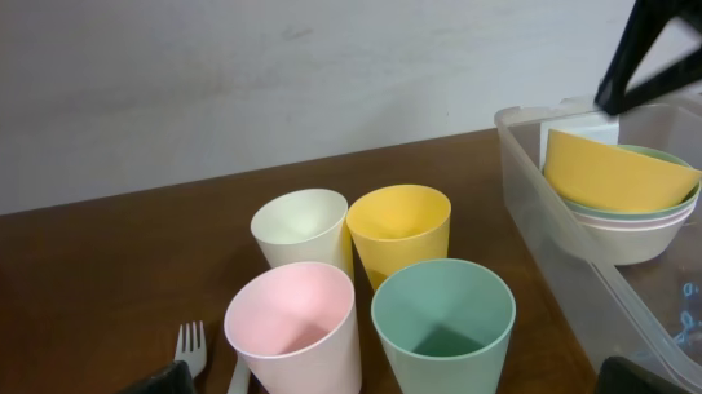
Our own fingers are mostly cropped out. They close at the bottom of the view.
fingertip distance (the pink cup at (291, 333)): 20.9cm
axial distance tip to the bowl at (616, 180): 21.6cm
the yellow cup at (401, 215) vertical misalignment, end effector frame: 6.6cm down
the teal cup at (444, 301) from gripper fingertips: 17.6cm
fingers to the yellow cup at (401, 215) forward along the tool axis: 24.7cm
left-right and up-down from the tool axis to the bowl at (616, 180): 15.4cm right; 2.5cm down
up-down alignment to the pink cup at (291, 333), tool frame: 11.6cm down
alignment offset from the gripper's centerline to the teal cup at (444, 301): 2.8cm right; 8.5cm down
